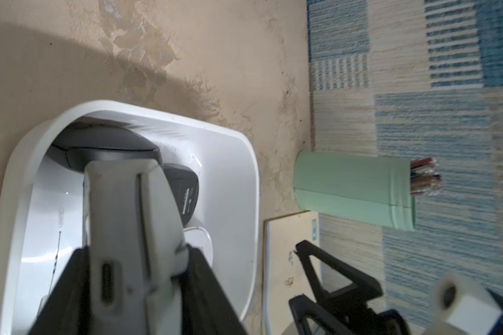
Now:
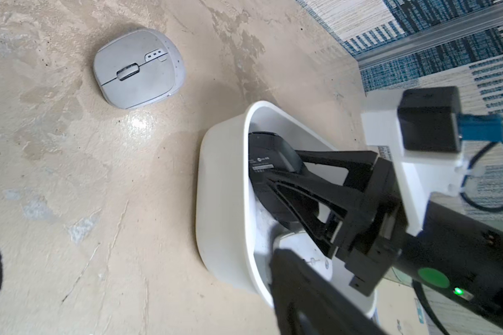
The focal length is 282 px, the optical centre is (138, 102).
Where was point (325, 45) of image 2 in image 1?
out of view
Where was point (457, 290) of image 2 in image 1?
moved
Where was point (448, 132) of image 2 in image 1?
moved
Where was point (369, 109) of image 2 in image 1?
moved
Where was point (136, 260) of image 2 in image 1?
out of view
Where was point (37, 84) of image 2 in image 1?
out of view
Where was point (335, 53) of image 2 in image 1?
out of view
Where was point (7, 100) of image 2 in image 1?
out of view
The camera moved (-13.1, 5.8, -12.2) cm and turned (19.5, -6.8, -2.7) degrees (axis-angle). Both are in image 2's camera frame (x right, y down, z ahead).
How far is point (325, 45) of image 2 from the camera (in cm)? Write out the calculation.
In image 1: out of view, so can't triangulate
Depth by eye ≈ 61.8 cm
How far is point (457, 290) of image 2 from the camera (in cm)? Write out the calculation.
In image 1: it moved, so can't triangulate
Depth by eye ≈ 18.5 cm
